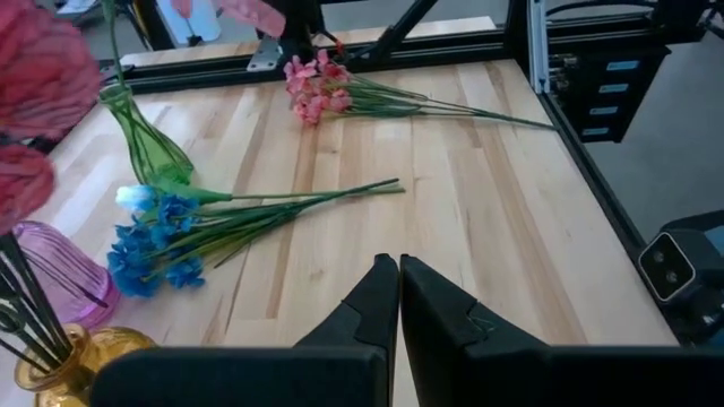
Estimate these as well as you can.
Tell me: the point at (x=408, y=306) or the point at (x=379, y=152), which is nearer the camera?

point at (x=408, y=306)

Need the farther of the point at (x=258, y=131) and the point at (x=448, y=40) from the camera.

point at (x=448, y=40)

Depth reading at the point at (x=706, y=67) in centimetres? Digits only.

193.0

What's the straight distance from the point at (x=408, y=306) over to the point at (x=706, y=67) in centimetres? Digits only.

268.9

